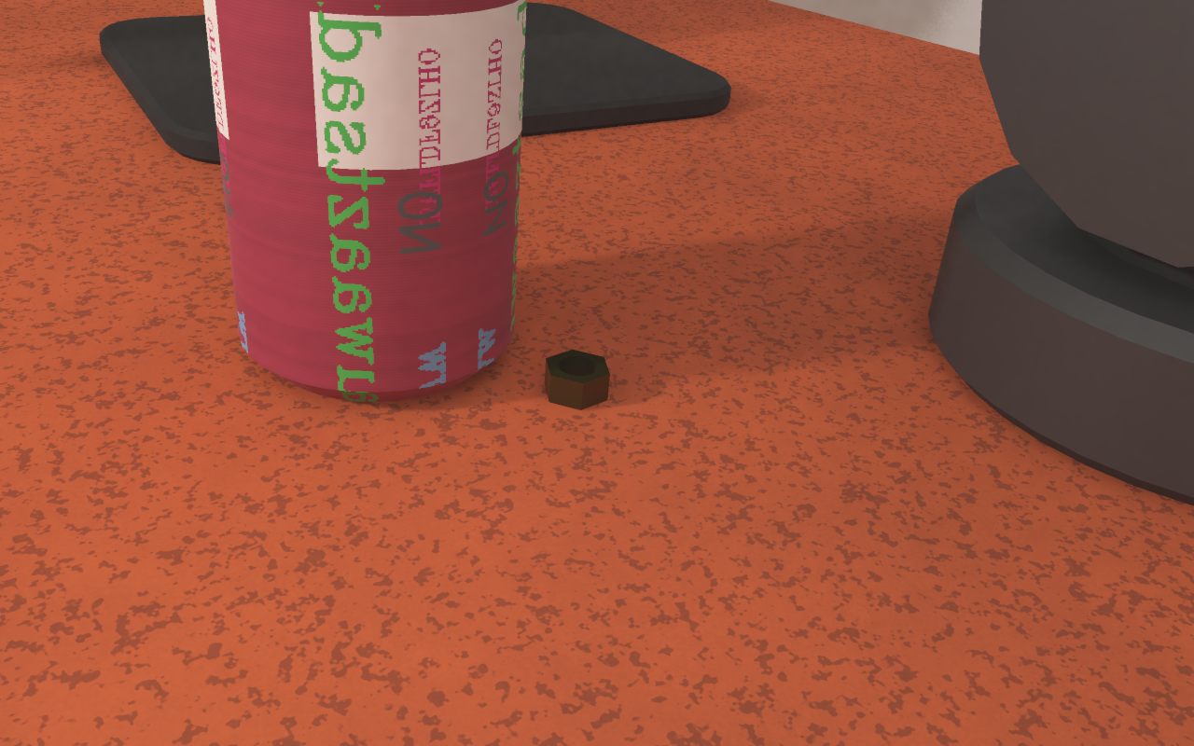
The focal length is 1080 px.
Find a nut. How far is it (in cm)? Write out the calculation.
Location: (576, 379)
Edge pixels: (545, 377), (608, 382)
Apparent span = sqrt((608 - 545)^2 + (382 - 377)^2) = 63 px
Physical span ≈ 1.3 cm
Depth = focal length * physical span / apparent span = 1080 * 1.3 / 63 = 22.3 cm
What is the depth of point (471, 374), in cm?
23.0
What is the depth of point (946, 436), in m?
0.231
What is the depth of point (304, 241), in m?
0.203
